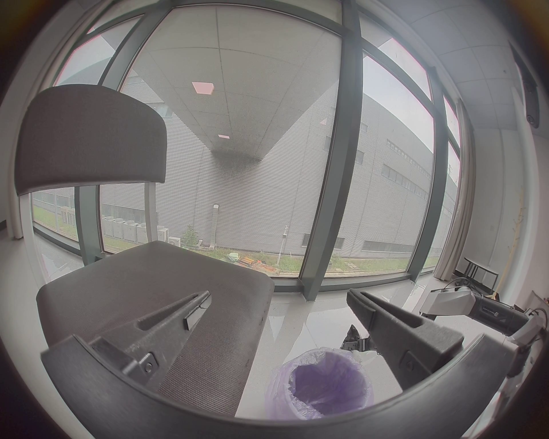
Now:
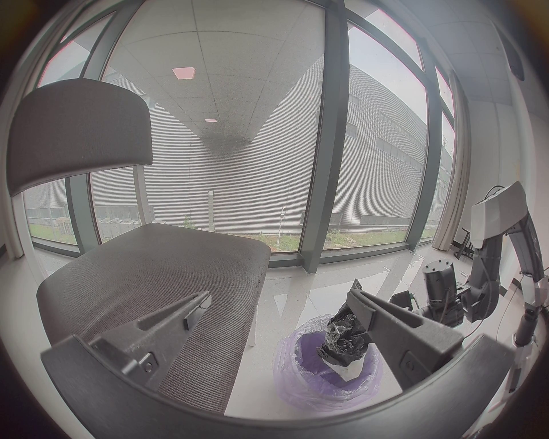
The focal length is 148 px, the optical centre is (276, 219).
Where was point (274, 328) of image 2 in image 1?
[268, 351]
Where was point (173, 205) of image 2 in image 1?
[177, 215]
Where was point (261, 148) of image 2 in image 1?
[270, 167]
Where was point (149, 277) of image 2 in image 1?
[149, 298]
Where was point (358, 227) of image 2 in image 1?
[360, 252]
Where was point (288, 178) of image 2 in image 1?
[294, 200]
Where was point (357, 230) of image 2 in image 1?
[359, 255]
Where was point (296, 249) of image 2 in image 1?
[296, 272]
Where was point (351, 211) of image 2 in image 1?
[354, 236]
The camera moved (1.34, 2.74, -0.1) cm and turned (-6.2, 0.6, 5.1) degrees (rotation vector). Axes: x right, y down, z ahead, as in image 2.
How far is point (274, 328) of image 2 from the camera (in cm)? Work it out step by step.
Match in image 1: (268, 351)
Lens distortion: too large to triangulate
Depth by eye ≈ 53.6 cm
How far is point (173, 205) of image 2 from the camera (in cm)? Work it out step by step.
Match in image 1: (177, 215)
Lens distortion: too large to triangulate
Depth by eye ≈ 70.5 cm
